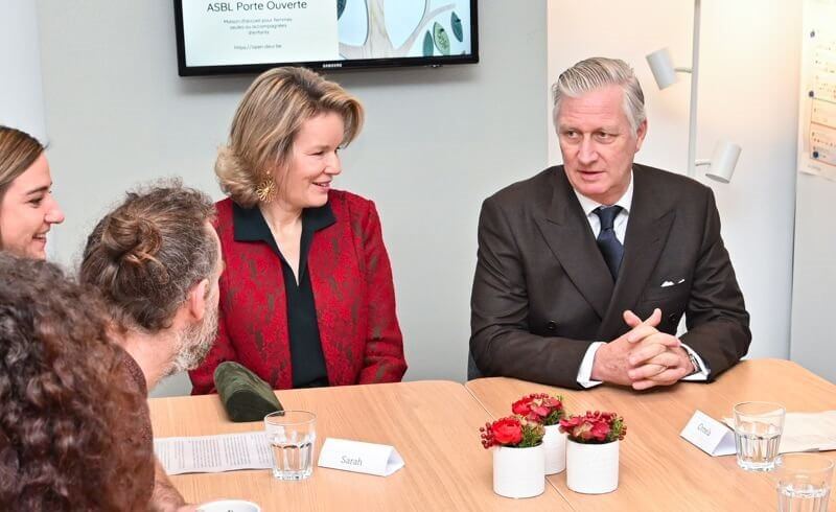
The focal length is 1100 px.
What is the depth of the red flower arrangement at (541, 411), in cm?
214.8
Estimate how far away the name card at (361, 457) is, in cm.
218.9
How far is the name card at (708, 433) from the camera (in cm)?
224.0
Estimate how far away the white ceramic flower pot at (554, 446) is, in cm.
214.5
